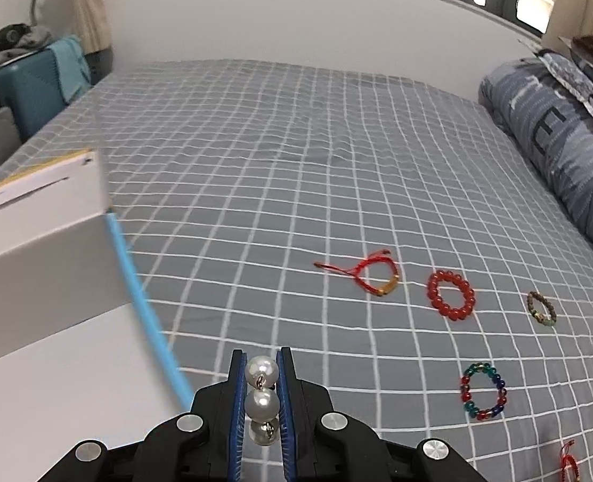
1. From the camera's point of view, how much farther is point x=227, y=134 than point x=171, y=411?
45.3cm
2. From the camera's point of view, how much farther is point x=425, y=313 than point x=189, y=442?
29.2cm
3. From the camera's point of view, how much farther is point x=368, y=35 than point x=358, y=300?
60.3cm
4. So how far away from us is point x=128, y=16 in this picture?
89.2cm
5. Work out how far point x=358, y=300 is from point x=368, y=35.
100.5cm
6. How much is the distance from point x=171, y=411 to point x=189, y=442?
21.4cm
